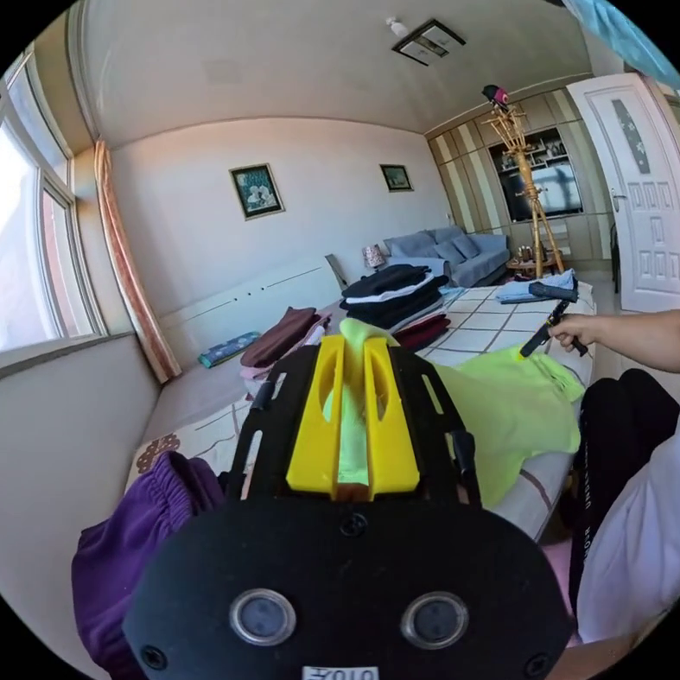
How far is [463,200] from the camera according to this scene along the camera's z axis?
14.294 feet

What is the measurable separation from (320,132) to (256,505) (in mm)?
4406

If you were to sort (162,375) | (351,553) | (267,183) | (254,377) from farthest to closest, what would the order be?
(267,183) → (162,375) → (254,377) → (351,553)

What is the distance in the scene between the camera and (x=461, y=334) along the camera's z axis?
1.078m

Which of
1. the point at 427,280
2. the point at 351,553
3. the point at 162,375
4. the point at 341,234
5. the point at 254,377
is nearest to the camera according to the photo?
the point at 351,553

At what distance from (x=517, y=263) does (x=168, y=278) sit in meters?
4.518

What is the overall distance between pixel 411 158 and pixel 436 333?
4675mm

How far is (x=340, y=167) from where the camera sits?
3180 mm

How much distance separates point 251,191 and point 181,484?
3247 millimetres

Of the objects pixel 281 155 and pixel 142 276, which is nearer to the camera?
pixel 142 276

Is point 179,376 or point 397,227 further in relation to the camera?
point 397,227

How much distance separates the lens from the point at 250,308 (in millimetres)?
2691

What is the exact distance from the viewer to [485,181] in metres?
3.804

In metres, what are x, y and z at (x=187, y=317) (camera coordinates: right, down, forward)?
(-1.703, -0.250, 2.378)

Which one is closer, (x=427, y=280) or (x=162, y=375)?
(x=427, y=280)

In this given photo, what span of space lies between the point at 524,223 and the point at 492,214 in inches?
27.34

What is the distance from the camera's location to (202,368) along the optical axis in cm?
212.4

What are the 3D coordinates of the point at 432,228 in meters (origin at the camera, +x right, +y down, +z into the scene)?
(1.803, -2.172, 4.236)

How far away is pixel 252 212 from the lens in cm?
265.2

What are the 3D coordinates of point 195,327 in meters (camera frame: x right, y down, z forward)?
(-1.608, -0.144, 2.420)

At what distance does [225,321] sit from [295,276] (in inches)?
39.59

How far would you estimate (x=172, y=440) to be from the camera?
96.0 cm

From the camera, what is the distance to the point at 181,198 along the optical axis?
2.180 m
